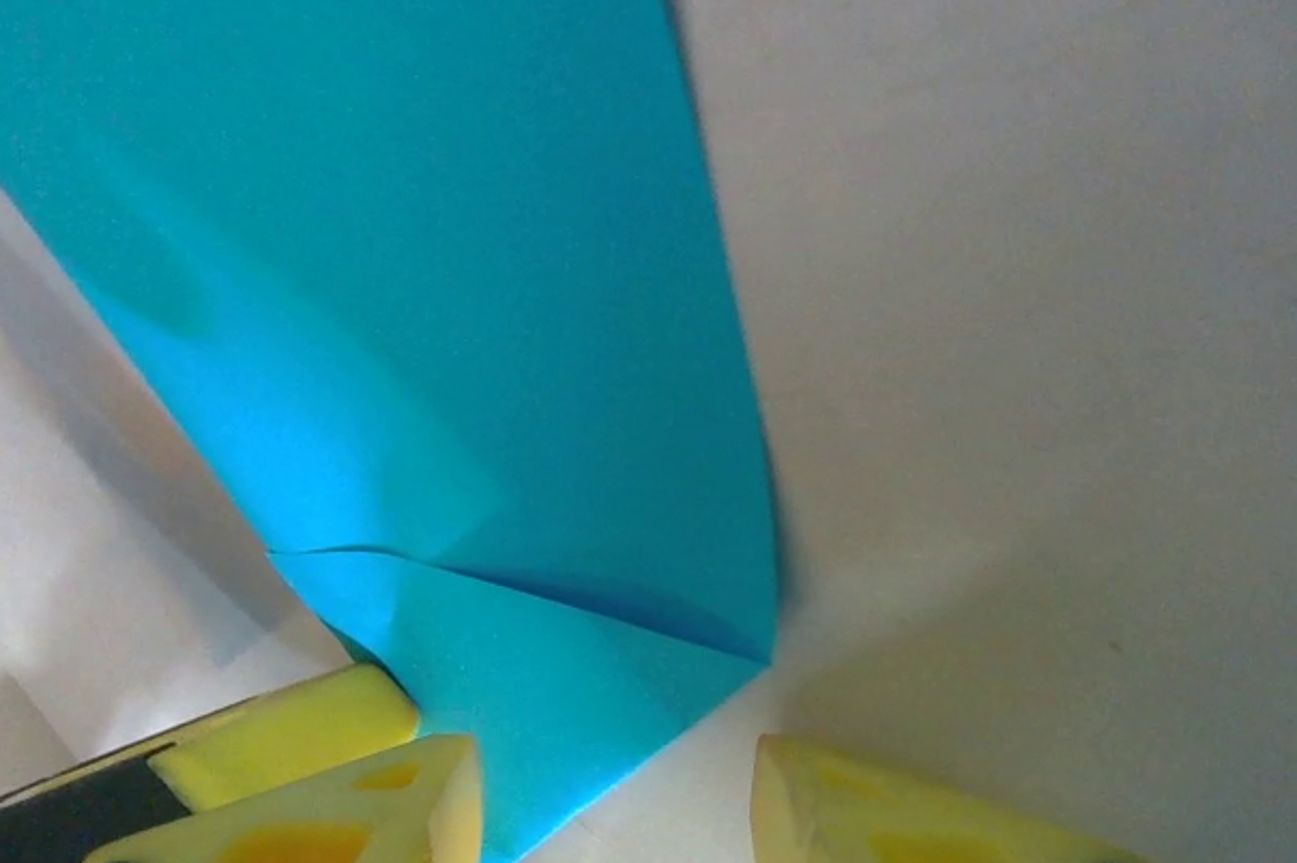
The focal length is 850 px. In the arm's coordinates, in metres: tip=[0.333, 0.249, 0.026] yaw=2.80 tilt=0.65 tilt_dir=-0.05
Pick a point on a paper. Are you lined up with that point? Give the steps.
Paper: pixel (417, 323)
Where the gripper would land if it went straight down: (677, 704)
Error right in the picture: about -0.037 m
Error up in the picture: about 0.040 m
Picture right, in the arm's axes = (cos(yaw), sin(yaw)) = (cos(2.80), sin(2.80)) = (-0.942, 0.335)
Picture up, in the arm's axes = (-sin(yaw), cos(yaw)) = (-0.335, -0.942)
Move = error right * picture right + error up * picture up = -0.037 * (-0.942, 0.335) + 0.040 * (-0.335, -0.942) = (0.021, -0.050) m
Target = tip + move = (0.333, 0.249) + (0.021, -0.050) = (0.354, 0.199) m
Distance to move = sqrt(0.021^2 + (-0.050)^2) = 0.054 m
Lined up (within 0.02 m)? 0.054 >= 0.02, so no
